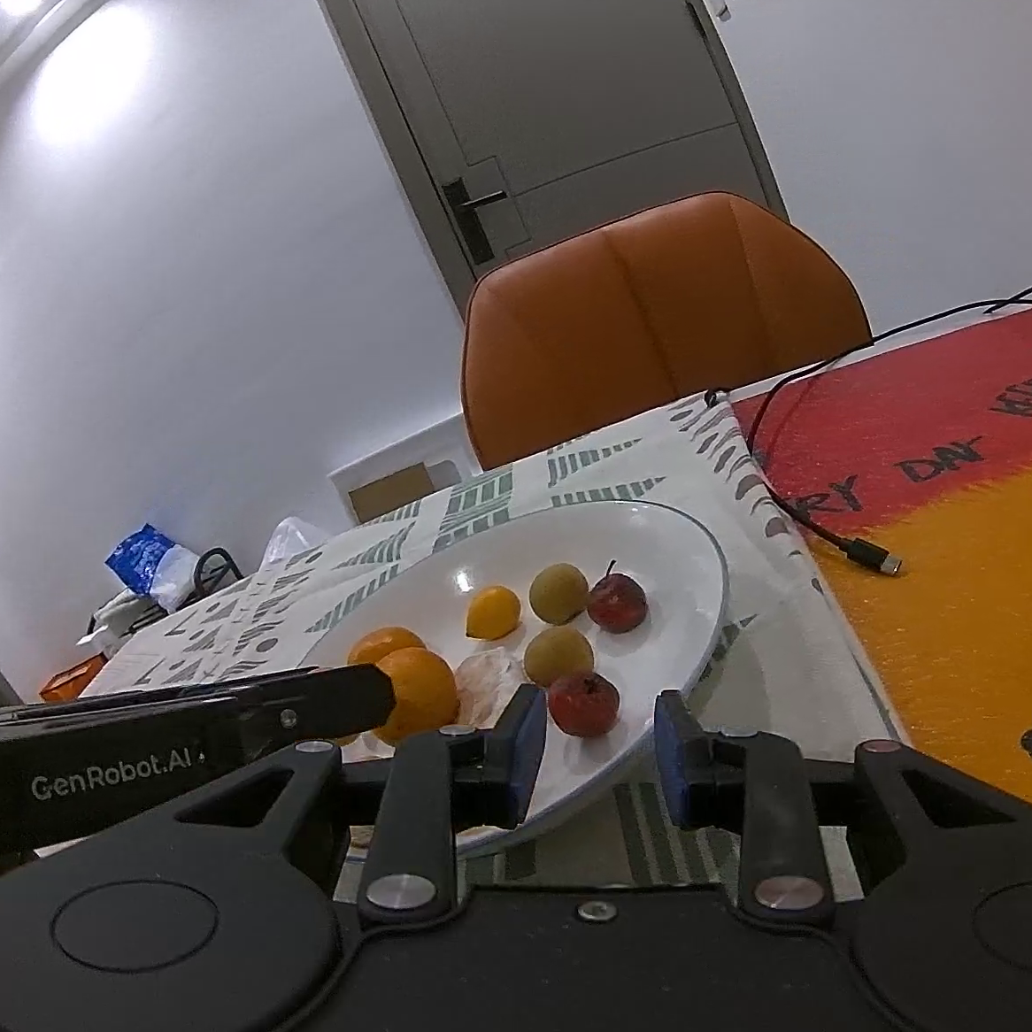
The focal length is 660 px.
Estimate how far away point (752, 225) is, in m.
0.704
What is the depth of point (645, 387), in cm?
76.6
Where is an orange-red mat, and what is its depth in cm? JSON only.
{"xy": [1020, 579], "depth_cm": 22.2}
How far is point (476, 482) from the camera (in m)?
0.534
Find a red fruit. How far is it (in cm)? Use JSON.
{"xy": [582, 705], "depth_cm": 22.1}
